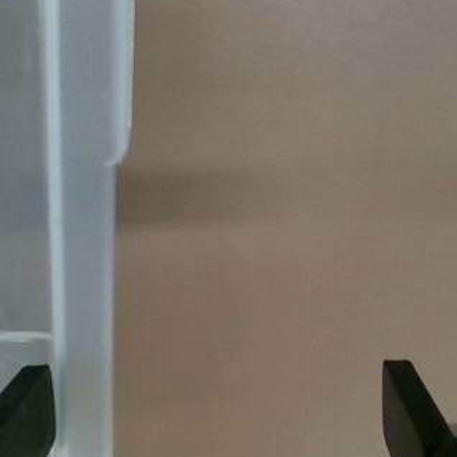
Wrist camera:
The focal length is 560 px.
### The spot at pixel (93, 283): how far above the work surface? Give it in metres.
about 0.142 m

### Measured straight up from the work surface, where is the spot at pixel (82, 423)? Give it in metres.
about 0.149 m

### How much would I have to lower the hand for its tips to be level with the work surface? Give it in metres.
about 0.160 m

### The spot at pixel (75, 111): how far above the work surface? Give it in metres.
about 0.139 m

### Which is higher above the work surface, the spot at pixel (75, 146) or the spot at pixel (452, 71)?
the spot at pixel (75, 146)

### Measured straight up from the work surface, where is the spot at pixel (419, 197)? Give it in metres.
about 0.000 m

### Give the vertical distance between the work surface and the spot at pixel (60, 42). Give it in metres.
about 0.136 m

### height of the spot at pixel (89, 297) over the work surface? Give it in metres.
about 0.143 m

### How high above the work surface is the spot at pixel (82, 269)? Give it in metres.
about 0.142 m

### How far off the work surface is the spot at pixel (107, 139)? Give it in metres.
about 0.141 m

